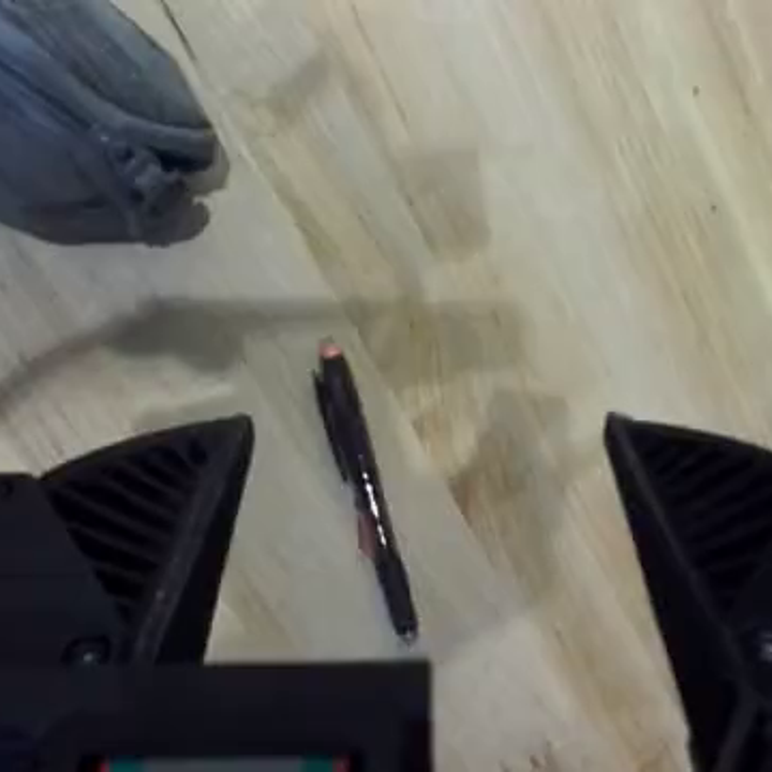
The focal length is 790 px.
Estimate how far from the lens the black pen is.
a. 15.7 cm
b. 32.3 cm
b
